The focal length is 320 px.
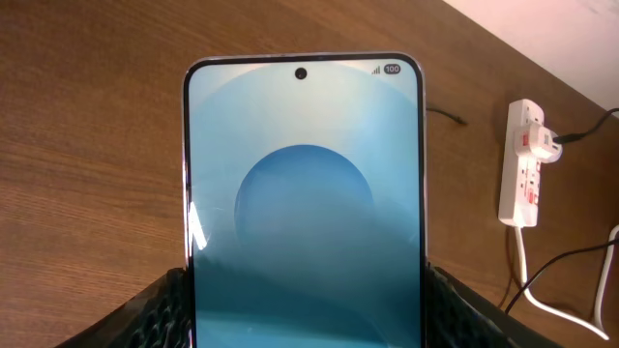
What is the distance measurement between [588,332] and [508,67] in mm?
479

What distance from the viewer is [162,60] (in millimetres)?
311

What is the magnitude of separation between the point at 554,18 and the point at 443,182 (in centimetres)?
31.2

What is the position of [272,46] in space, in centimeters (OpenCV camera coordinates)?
(-4.4, -14.8, 36.1)

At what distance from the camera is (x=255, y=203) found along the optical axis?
9.2 centimetres

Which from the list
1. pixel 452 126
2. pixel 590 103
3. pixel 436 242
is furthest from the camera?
pixel 590 103

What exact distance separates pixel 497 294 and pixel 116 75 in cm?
55.9

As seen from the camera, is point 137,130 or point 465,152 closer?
point 137,130

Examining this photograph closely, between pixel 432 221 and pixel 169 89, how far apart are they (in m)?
0.360

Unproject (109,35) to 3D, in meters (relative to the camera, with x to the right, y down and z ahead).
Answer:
(-0.190, -0.132, 0.294)

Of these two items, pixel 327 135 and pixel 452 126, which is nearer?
pixel 327 135

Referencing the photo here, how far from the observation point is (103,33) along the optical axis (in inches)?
11.53

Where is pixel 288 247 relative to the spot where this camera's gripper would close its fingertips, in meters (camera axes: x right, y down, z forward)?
(-0.005, -0.012, -0.003)

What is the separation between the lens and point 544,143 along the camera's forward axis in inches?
17.88

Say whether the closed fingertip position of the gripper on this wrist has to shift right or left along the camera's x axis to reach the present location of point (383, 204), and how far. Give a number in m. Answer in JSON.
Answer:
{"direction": "right", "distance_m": 0.022}

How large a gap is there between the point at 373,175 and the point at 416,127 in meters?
0.019

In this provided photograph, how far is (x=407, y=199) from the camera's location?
91 mm

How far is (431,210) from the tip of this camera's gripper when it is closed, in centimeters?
37.3

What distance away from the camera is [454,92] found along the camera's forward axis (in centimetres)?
47.4

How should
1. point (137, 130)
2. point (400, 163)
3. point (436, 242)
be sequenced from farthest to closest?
point (436, 242), point (137, 130), point (400, 163)

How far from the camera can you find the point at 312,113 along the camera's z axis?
0.301 feet

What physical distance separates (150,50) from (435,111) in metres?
0.371

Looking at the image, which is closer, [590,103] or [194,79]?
[194,79]

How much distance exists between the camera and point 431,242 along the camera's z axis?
42.2 cm

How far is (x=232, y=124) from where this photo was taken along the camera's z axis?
9.2cm

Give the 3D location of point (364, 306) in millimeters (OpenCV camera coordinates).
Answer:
(16, 39, 92)

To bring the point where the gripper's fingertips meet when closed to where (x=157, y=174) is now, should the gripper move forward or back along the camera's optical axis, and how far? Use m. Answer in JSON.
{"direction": "forward", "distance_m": 0.202}
